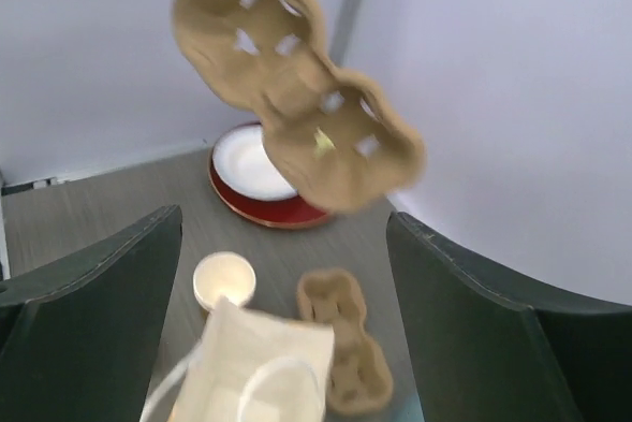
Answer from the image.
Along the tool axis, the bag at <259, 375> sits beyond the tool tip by 1.6 cm.
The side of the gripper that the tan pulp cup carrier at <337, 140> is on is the right.
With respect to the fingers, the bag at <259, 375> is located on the left.
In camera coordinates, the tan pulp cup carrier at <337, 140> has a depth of 33.2 cm.
